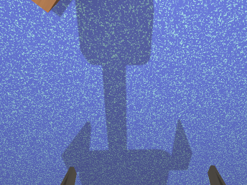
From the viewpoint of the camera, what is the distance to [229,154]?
10.04 inches

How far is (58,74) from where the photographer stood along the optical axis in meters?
0.183

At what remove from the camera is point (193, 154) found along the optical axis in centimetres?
25.7

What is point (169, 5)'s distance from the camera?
14.0 centimetres

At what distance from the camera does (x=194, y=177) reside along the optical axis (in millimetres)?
296

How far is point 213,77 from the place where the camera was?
0.178 m

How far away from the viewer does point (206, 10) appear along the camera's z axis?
0.141 meters

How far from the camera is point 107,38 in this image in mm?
158
